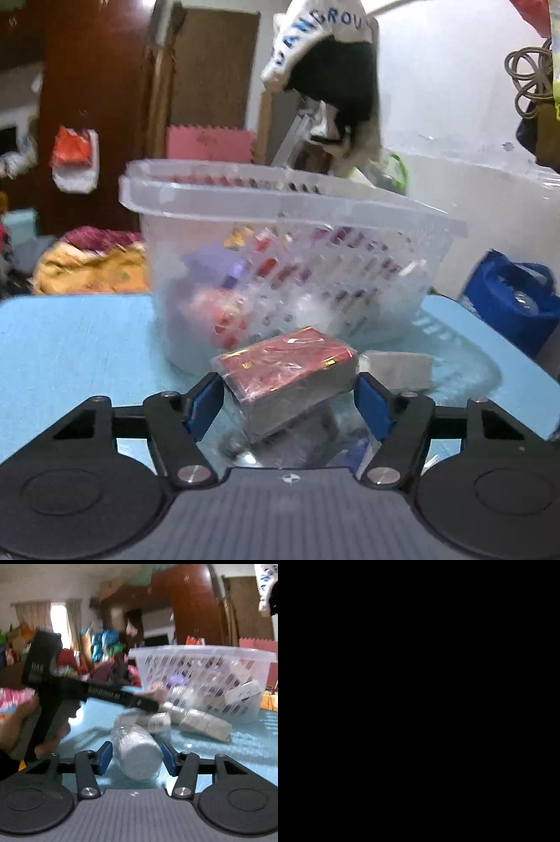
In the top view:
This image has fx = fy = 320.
What's the camera's distance to the light-blue table @ (51,354)?
=> Approx. 195 mm.
is the point at (162,283) further away than 100 mm from cam
(yes/no)
=> Yes.
In this picture, how far from the camera is the point at (273,146)?
=> Approx. 2665 mm.
The point at (202,263) closer than the point at (340,131)? (yes/no)
=> Yes.
Please tell me the depth of the point at (138,330) as seen from the camera.
=> Approx. 246 mm.
need distance the point at (273,146) to the light-blue table @ (51,354)
=> Approx. 2766 mm.
